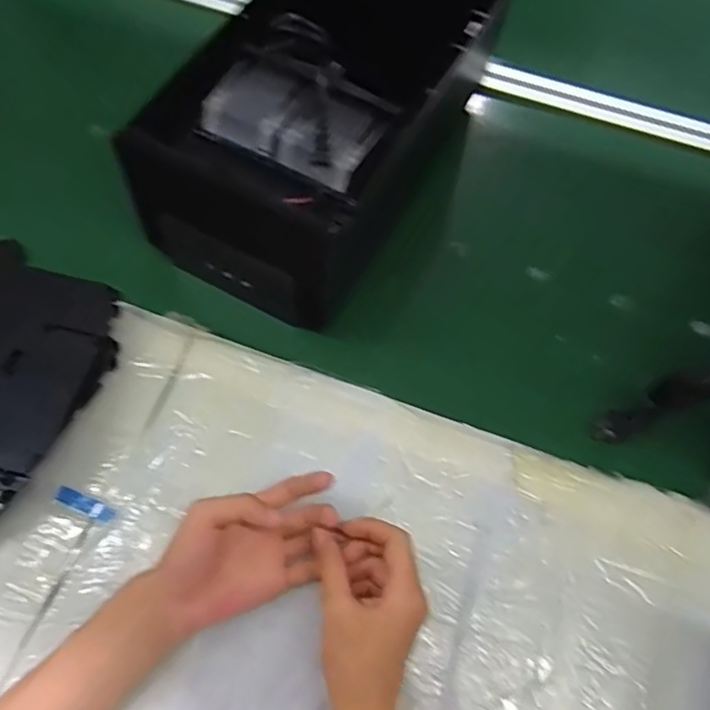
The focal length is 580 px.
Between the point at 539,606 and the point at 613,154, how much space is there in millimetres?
511

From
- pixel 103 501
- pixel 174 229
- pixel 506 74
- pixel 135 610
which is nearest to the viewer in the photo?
pixel 135 610

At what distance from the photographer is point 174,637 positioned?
37.6 cm

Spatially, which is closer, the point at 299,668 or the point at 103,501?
the point at 299,668

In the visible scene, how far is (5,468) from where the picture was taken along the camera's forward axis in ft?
1.28

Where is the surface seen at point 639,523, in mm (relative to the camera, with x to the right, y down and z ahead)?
(219, 132, 460)

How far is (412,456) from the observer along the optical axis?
18.50 inches

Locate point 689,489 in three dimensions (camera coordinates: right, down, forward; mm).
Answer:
(267, 110, 483)

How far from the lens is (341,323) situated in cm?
58.6

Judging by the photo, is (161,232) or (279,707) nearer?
(279,707)

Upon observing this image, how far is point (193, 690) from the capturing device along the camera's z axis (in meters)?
0.38

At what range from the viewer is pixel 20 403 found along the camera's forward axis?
41.2 cm

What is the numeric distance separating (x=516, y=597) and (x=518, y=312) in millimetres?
257

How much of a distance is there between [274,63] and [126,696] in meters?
0.50

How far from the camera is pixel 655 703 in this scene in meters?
0.40

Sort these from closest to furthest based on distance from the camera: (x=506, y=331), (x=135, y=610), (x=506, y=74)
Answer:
1. (x=135, y=610)
2. (x=506, y=331)
3. (x=506, y=74)

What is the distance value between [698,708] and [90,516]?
45.8 centimetres

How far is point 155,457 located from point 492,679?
11.80 inches

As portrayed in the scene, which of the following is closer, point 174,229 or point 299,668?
point 299,668

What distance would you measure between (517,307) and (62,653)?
0.46 m

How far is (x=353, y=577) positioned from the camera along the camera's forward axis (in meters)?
0.41

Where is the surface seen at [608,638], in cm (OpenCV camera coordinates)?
(18.2, 20.6, 42.0)

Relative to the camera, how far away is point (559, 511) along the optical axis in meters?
0.45
